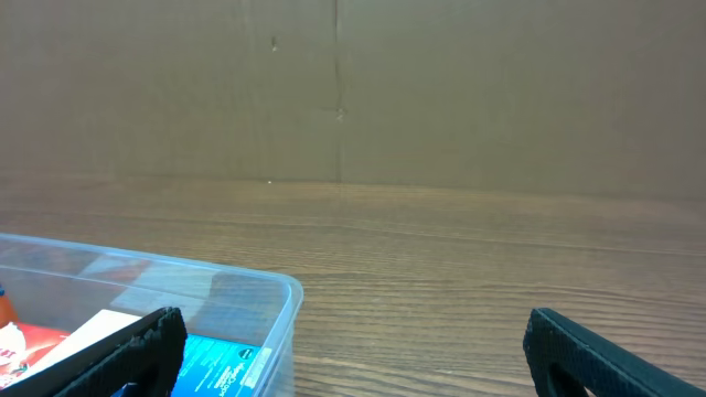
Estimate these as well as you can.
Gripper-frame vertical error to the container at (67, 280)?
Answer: Down 12.5 cm.
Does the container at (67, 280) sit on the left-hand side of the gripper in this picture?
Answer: Yes.
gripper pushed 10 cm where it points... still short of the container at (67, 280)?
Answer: Yes.
